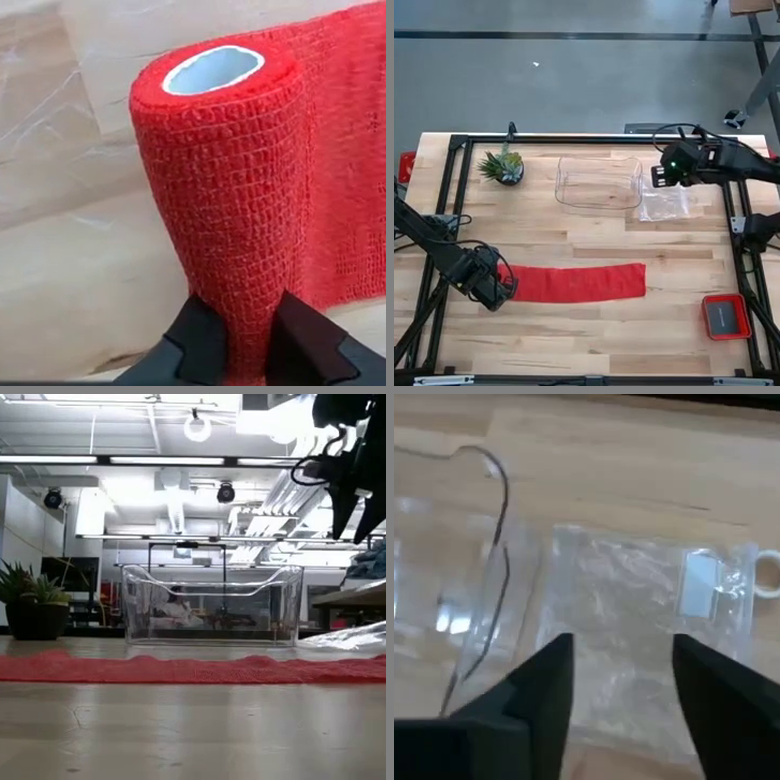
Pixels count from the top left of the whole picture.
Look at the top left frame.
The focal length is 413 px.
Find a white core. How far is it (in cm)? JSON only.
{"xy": [216, 69], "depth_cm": 8.4}
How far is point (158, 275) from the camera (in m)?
0.16
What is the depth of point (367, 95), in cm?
13.0
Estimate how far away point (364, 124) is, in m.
0.13
